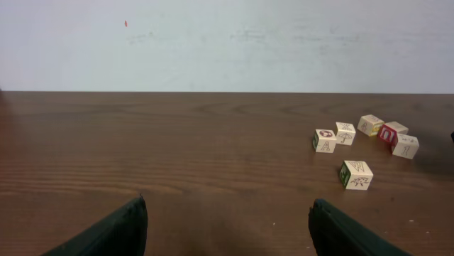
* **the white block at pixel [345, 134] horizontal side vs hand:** Right.
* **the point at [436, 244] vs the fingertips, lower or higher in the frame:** Lower.
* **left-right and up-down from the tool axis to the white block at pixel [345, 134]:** Right: 210 millimetres, down: 118 millimetres.
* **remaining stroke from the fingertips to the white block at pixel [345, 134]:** 295 millimetres.
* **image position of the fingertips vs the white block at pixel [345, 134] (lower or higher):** Lower.
